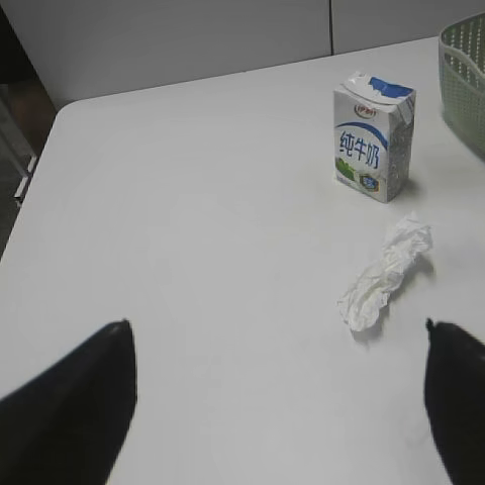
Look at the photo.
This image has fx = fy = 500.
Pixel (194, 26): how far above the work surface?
It's 7 centimeters up.

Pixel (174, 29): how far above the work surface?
It's 7 centimeters up.

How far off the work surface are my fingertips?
The tips are 23 centimeters up.

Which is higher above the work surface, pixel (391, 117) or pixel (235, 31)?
It's pixel (391, 117).

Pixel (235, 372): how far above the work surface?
Its height is 0 centimeters.

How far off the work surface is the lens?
It's 34 centimeters up.

